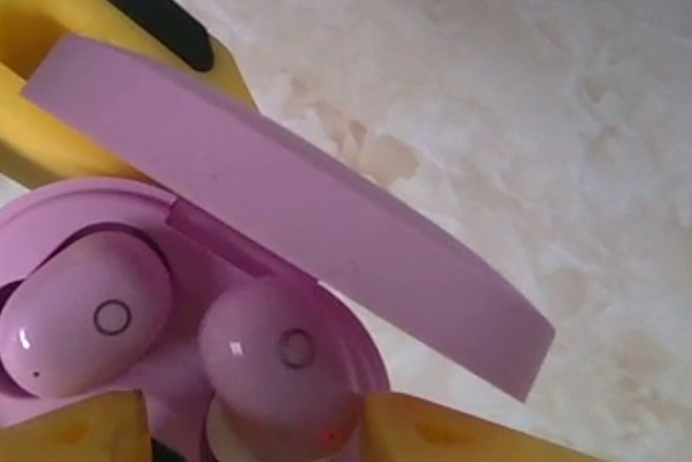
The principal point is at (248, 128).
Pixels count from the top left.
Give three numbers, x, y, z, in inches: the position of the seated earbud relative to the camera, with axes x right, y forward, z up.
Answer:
[-0.7, 3.5, -0.9]
